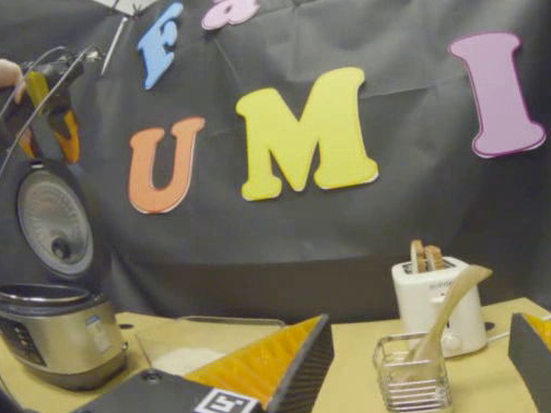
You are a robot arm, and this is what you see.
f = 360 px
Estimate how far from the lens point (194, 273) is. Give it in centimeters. 97.2 centimeters
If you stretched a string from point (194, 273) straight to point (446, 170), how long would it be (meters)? 0.718 meters
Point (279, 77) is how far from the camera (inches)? 35.2 inches
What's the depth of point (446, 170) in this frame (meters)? 0.651 meters
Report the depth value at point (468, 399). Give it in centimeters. 32.4 centimeters
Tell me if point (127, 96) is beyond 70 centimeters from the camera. yes
